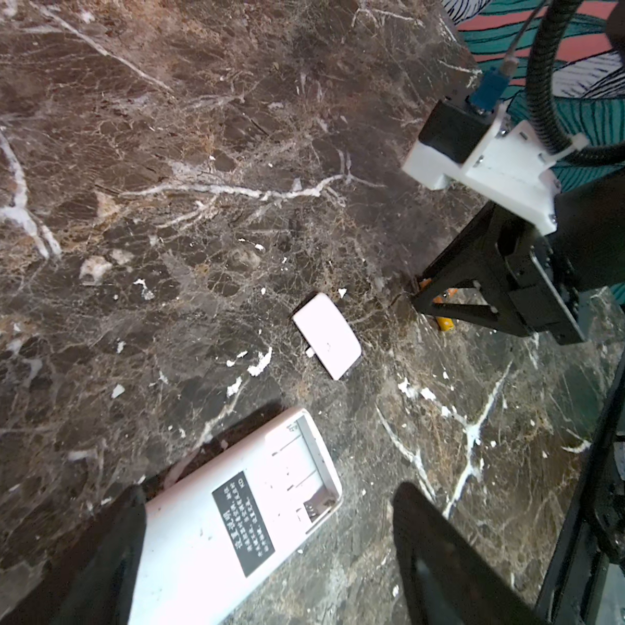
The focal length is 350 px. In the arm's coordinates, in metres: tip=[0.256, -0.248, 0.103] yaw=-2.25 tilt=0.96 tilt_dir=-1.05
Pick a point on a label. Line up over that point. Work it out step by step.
Label: pixel (234, 496)
Spot straight below the gripper: (185, 487)
Gap right in the image ≈ 0.022 m
Gap up in the image ≈ -0.004 m
Image right, in the arm's axes = (cos(yaw), sin(yaw)) = (cos(-2.25), sin(-2.25)) = (-0.628, -0.778)
Image up, in the arm's axes = (-sin(yaw), cos(yaw)) = (0.778, -0.628)
Move = gap right · image right + gap up · image up = 0.022 · (-0.628, -0.778) + (-0.004) · (0.778, -0.628) = (-0.017, -0.015) m
New position = tip + move = (0.256, -0.248) + (-0.017, -0.015) = (0.239, -0.263) m
Distance to move = √((-0.017)² + (-0.015)²) = 0.023 m
Lined up to begin with (within 0.02 m)? 0.023 ≥ 0.02, so no
